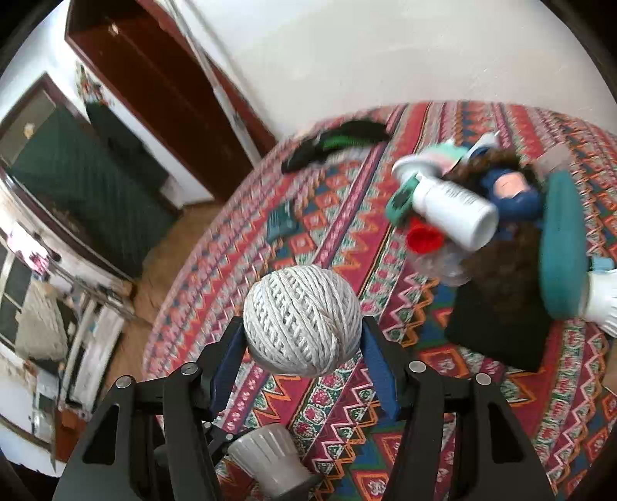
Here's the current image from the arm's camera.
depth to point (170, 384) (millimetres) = 61
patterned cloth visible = Yes
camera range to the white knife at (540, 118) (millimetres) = White knife not visible
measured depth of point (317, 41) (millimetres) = 436
